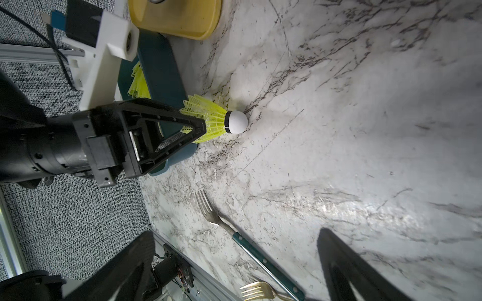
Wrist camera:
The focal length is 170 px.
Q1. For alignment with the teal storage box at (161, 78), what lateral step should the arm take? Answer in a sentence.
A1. The left/right displacement of the teal storage box at (161, 78) relative to the tool tip is 0.120 meters to the left.

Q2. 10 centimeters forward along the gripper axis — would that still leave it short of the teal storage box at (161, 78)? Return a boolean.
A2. true

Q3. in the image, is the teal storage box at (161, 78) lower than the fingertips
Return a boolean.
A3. False.

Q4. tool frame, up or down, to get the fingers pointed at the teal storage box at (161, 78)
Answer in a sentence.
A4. For pointing at the teal storage box at (161, 78), the required vertical shift in the gripper frame is up.

